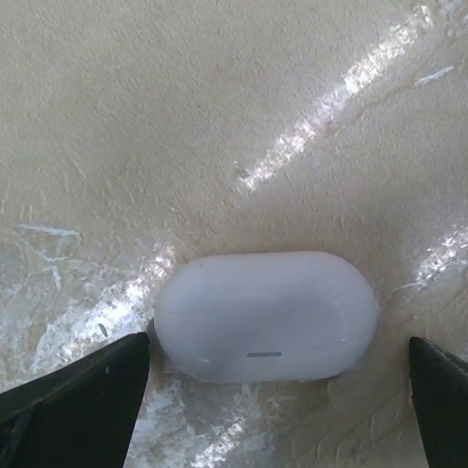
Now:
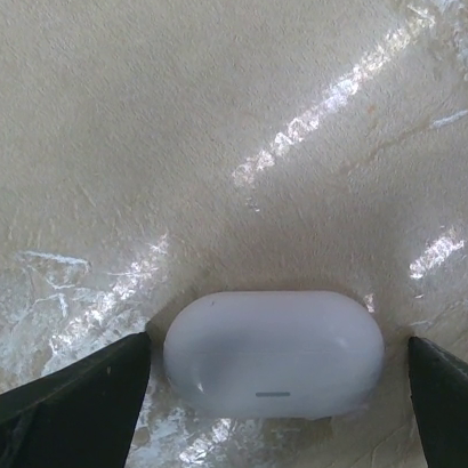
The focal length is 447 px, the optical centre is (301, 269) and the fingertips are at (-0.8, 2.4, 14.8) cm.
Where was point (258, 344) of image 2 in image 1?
[249, 305]
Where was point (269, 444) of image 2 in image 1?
[266, 414]
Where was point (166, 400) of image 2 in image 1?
[161, 371]
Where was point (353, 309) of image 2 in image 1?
[344, 269]
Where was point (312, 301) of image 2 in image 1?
[301, 260]
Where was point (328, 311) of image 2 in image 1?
[319, 270]
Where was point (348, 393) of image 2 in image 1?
[342, 351]
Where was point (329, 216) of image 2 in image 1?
[317, 178]
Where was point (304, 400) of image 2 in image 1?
[296, 360]
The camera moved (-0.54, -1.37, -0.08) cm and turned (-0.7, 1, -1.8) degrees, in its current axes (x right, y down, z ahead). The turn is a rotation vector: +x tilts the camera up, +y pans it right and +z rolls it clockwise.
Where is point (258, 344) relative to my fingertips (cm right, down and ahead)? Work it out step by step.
In image 1: (249, 305)
Lens distortion: small
Corrected for the turn = (249, 305) rotated by (0.7, -1, 1.8) degrees = (240, 298)
Disparity in y = 298 − 344 = -46 px
Pixels from centre = 298 − 269 = 29 px
Depth = (focal length × move down − pixels from centre × move ahead) / disparity = (447 × (-1.37) − 29 × (-0.08)) / (-46) = (-612.39 − (-2.32)) / (-46) = -610.07 / (-46) = 13.3 cm
Right of the camera = (x − centre x) × depth / focal length = (258 − 301) × 13.3 / 447 = -1.3 cm
Down from the camera = (y − centre y) × depth / focal length = (344 − 269) × 13.3 / 447 = 2.2 cm
Offset = (right, down, depth) − fingertips = (-1.3, 2.2, 13.3) − (-0.8, 2.4, 14.8) = (-0.5, -0.2, -1.5) cm
Is that point where the fingertips would close? maybe
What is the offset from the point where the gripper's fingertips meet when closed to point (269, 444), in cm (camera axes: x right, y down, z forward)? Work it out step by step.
In image 1: (266, 414)
Lens distortion: small
Corrected for the turn = (266, 414) rotated by (0.7, -1, 1.8) degrees = (254, 407)
Disparity in y = 407 − 444 = -37 px
Pixels from centre = 407 − 269 = 138 px
Depth = (focal length × move down − pixels from centre × move ahead) / disparity = (447 × (-1.37) − 138 × (-0.08)) / (-37) = (-612.39 − (-11.04)) / (-37) = -601.35 / (-37) = 16.3 cm
Right of the camera = (x − centre x) × depth / focal length = (269 − 301) × 16.3 / 447 = -1.2 cm
Down from the camera = (y − centre y) × depth / focal length = (444 − 269) × 16.3 / 447 = 6.4 cm
Offset = (right, down, depth) − fingertips = (-1.2, 6.4, 16.3) − (-0.8, 2.4, 14.8) = (-0.4, 4.0, 1.5) cm
Is that point where the fingertips would close? no
